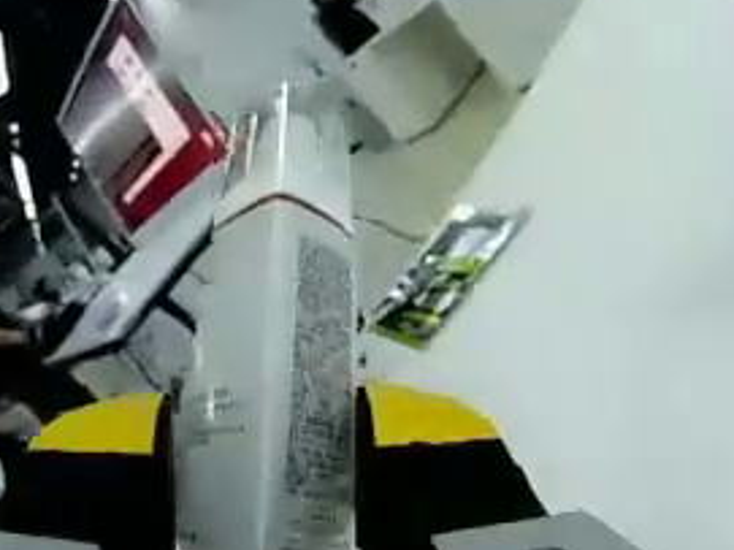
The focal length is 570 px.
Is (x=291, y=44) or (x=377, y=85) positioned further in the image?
(x=291, y=44)

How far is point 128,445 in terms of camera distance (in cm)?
8.6

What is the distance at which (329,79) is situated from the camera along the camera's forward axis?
4244 millimetres

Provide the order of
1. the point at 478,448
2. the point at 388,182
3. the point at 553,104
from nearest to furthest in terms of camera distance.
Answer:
the point at 478,448 → the point at 553,104 → the point at 388,182

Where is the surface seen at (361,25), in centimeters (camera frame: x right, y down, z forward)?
(-0.4, -159.7, 346.1)

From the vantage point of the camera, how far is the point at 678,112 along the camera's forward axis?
0.40 meters

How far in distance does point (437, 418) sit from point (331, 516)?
26mm

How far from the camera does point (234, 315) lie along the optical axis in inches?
4.07

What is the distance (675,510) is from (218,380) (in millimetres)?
205

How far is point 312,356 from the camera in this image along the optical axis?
0.10 meters

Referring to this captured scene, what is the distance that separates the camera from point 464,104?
365.8 centimetres

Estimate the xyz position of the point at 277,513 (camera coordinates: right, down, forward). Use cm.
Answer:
(-1.3, 4.2, 9.2)

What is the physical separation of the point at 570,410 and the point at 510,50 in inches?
112.74

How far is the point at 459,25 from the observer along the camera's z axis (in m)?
2.84

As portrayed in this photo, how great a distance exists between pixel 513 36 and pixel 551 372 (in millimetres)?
2776

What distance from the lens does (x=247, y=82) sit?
443.8cm

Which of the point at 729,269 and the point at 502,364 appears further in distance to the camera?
the point at 502,364
